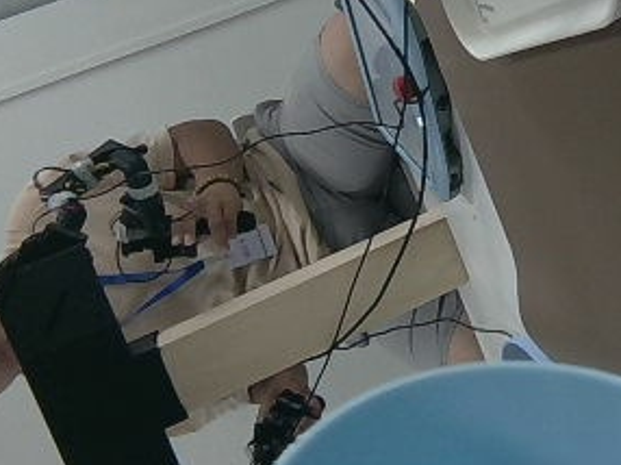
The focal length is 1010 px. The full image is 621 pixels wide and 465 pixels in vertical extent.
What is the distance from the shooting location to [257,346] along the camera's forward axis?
129.9 cm

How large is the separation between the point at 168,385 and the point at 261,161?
20.77 inches

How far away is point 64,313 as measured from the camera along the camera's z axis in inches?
49.39

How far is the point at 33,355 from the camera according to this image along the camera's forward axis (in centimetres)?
125.2

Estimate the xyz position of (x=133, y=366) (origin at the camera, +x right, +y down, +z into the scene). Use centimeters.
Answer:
(-21.1, 16.0, 127.2)

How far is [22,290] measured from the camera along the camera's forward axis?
4.083ft

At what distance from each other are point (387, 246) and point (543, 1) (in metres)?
0.842

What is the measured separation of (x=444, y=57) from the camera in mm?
673

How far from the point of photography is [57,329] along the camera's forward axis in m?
1.254

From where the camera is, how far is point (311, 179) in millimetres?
1661

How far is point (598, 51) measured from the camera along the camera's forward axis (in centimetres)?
44.4

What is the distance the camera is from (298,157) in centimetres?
164.9

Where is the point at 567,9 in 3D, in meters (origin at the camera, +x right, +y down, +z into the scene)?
(0.116, -0.101, 0.445)

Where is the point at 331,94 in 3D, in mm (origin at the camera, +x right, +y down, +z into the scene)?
(30, -200, 1466)

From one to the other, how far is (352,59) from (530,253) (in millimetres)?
747
